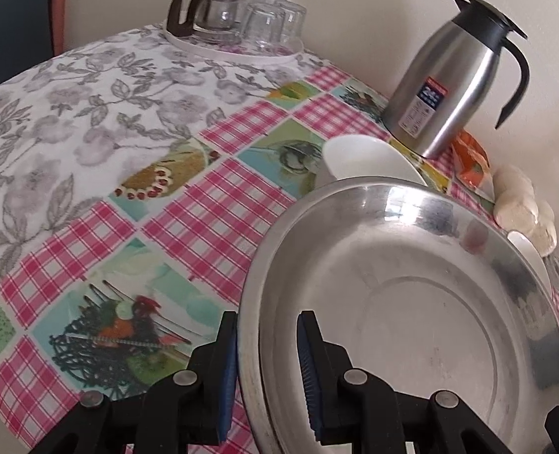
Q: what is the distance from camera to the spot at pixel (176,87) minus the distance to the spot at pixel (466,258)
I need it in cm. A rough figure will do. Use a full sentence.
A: Relative to the camera, the spot at pixel (176,87) is deeper than the spot at pixel (466,258) by 18cm.
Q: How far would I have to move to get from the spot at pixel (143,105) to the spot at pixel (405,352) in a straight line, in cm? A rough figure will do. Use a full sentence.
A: The distance from the spot at pixel (143,105) to the spot at pixel (405,352) is 36cm.
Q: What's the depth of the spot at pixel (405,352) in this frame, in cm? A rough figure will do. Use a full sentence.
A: Looking through the camera, the spot at pixel (405,352) is about 14cm away.
